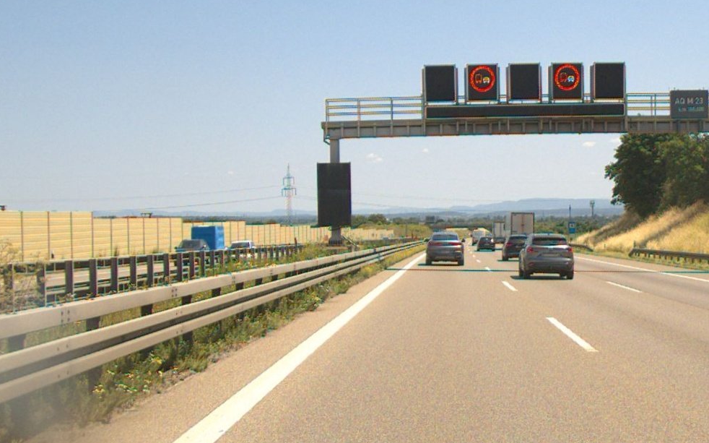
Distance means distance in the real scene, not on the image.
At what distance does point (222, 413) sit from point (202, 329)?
230 inches

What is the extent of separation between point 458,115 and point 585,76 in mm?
6022

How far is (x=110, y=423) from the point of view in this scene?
9.51m

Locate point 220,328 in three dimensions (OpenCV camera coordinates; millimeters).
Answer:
(-1859, 1426, 16537)

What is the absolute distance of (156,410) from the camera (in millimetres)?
10198

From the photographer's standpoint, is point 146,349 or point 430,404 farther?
point 146,349

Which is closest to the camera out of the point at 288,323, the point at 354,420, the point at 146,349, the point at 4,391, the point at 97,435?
the point at 4,391

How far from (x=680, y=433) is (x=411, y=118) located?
44.6 metres

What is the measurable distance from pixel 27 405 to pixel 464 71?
144ft

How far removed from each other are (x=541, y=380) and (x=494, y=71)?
4073 centimetres

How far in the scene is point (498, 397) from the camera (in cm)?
1086

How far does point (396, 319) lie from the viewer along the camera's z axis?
20.9 meters

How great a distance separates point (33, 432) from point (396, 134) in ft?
147

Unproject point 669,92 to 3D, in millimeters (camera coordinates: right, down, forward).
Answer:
(14289, -5602, 51916)

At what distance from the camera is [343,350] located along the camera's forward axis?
50.0 feet

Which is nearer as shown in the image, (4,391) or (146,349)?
(4,391)

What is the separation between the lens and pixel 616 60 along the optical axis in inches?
2034

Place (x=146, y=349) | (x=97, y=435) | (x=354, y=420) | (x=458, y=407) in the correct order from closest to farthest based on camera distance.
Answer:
(x=97, y=435) < (x=354, y=420) < (x=458, y=407) < (x=146, y=349)

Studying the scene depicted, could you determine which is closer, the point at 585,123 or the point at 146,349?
the point at 146,349

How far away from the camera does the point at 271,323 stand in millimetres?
19080

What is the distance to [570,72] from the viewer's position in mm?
51799

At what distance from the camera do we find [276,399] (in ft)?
35.4

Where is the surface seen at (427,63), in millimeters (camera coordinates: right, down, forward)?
(3291, -6740, 52341)
